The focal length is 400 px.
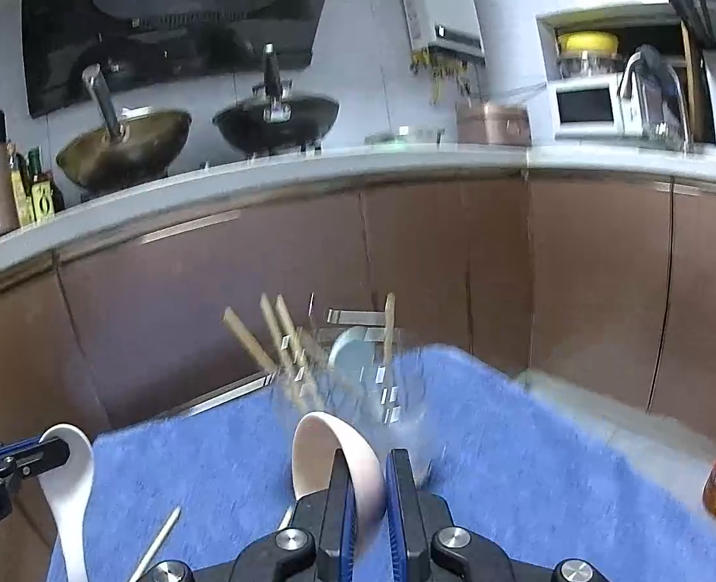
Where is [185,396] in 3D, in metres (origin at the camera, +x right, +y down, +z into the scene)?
(-0.302, 0.174, 0.631)

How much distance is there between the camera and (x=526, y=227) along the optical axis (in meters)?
1.121

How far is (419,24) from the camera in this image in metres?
1.369

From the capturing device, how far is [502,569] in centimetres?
5.6

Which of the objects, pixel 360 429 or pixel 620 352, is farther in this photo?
pixel 620 352

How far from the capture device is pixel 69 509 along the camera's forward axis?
0.176 metres

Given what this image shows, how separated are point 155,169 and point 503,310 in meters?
0.991

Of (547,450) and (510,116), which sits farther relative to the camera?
(510,116)

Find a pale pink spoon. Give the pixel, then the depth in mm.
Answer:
(366,472), 105 mm

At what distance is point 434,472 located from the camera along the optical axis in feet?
1.179

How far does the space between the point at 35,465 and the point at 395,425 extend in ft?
0.897

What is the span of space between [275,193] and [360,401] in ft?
1.549

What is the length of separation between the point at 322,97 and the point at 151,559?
944 millimetres

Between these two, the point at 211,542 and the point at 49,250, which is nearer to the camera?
the point at 211,542

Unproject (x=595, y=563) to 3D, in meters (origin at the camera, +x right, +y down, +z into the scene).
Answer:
(0.186, 0.202, 0.214)

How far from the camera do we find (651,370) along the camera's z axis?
2.836 ft

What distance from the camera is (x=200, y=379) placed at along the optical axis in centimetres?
64.6

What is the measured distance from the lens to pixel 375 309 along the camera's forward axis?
2.770ft
